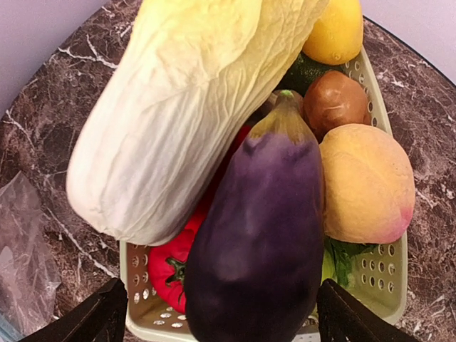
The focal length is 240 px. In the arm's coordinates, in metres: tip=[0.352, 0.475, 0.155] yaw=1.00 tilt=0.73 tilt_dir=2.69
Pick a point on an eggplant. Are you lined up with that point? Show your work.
Eggplant: at (255, 259)
Going straight down, the gripper lands at: (223, 292)
Error right in the picture ≈ 0.014 m
Error up in the picture ≈ 0.015 m
Picture right, in the arm's axes = (cos(yaw), sin(yaw)) = (cos(1.00), sin(1.00)) = (0.540, 0.841)
Picture up, in the arm's axes = (-sin(yaw), cos(yaw)) = (-0.841, 0.540)
Move = error right × picture right + error up × picture up = 0.014 × (0.540, 0.841) + 0.015 × (-0.841, 0.540) = (-0.005, 0.020) m
Target = tip + move = (0.352, 0.475) + (-0.005, 0.020) = (0.347, 0.495) m
Distance to move = √((-0.005)² + 0.020²) = 0.021 m
Lined up (within 0.02 m)? 0.021 ≥ 0.02, so no
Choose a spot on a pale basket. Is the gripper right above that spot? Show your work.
Pale basket: at (379, 273)
Going straight down, the gripper lands at: (223, 292)
Error right in the picture ≈ 0.121 m
Error up in the picture ≈ -0.014 m (measured in the arm's xy plane; from this camera angle, the point appears above the landing spot)
Picture right, in the arm's axes = (cos(yaw), sin(yaw)) = (cos(1.00), sin(1.00)) = (0.540, 0.841)
Picture up, in the arm's axes = (-sin(yaw), cos(yaw)) = (-0.841, 0.540)
Move = error right × picture right + error up × picture up = 0.121 × (0.540, 0.841) + (-0.014) × (-0.841, 0.540) = (0.077, 0.094) m
Target = tip + move = (0.352, 0.475) + (0.077, 0.094) = (0.429, 0.569) m
Distance to move = √(0.077² + 0.094²) = 0.122 m
Lined up (within 0.02 m)? 0.122 ≥ 0.02, so no
